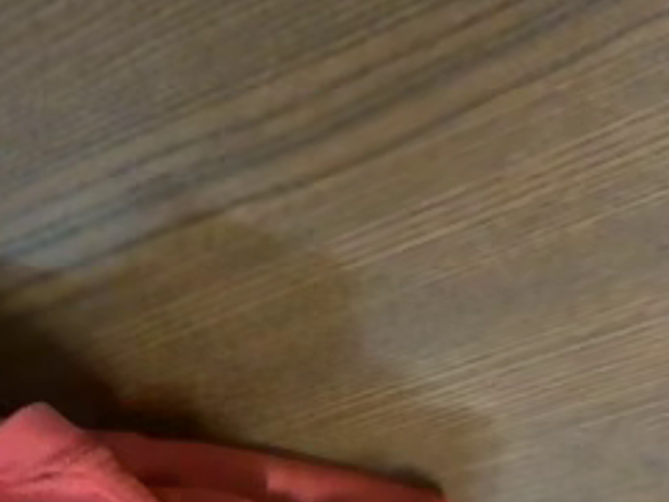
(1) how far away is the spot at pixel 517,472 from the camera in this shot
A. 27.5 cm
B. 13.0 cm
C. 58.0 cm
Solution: A
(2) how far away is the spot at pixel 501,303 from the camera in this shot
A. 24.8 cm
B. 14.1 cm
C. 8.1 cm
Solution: A
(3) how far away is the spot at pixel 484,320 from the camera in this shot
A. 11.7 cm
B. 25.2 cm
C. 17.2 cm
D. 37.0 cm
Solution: B
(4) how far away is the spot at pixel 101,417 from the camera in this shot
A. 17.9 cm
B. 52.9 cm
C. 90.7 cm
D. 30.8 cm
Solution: D
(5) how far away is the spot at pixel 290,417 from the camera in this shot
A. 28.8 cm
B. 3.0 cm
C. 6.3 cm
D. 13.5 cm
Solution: A
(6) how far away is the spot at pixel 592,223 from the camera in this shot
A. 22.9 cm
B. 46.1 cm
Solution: A
